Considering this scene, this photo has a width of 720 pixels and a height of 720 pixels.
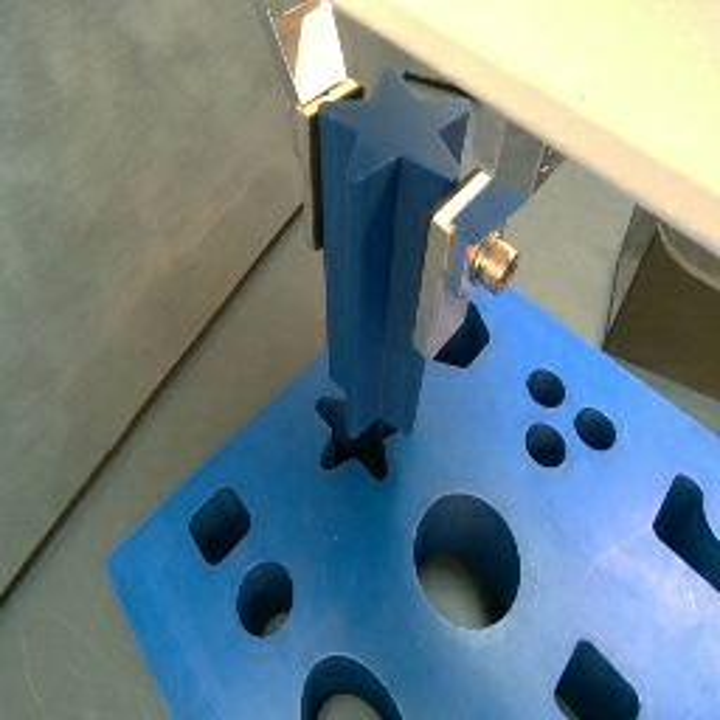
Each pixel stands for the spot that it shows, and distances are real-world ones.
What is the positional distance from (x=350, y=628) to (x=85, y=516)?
172mm

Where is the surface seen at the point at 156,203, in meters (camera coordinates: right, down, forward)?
(-0.133, -0.081, 0.298)

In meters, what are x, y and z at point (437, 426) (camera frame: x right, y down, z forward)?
(0.041, 0.023, 0.212)

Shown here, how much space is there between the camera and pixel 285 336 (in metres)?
0.314

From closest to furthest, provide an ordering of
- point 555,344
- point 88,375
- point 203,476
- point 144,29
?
point 203,476
point 555,344
point 88,375
point 144,29

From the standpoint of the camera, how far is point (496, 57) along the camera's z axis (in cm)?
7.2

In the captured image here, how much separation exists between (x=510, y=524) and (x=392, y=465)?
0.177 feet

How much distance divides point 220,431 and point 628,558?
21.9cm

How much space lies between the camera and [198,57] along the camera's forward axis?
0.330 metres

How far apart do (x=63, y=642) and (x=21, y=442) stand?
82mm

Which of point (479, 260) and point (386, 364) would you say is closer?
point (479, 260)

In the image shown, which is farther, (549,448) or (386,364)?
(549,448)

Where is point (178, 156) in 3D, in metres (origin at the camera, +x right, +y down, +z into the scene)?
(-0.123, -0.111, 0.312)

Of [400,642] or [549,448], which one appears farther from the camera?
[549,448]

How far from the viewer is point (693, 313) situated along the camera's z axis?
25.5 cm

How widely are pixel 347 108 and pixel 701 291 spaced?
233 mm

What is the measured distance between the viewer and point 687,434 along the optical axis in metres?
0.205

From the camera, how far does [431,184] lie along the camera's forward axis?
0.382ft

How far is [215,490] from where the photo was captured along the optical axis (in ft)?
0.654

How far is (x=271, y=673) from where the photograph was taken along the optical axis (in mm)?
161

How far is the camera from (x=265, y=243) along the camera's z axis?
13.93 inches

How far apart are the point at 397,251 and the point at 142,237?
220mm

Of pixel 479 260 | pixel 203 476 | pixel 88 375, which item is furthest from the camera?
pixel 88 375
